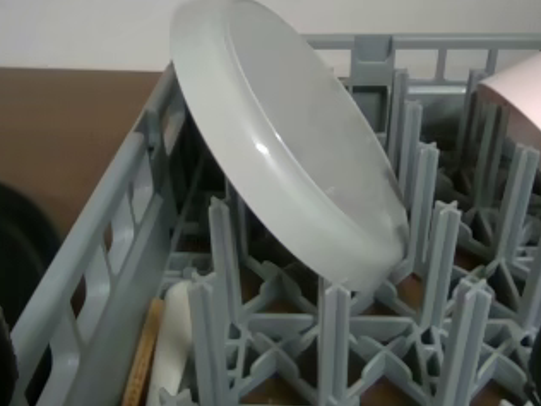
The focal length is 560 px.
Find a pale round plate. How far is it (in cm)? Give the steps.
Location: (285, 129)
Edges: (193, 0), (385, 275)
Apparent size = sqrt((385 - 193)**2 + (275 - 0)**2) = 335 px
Physical size ~ 16.2 cm
Distance = focal length * physical size / apparent size = 560 * 16.2 / 335 = 27.1 cm
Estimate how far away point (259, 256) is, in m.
0.346
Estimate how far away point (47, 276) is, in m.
0.213
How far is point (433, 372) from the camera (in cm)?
27.1
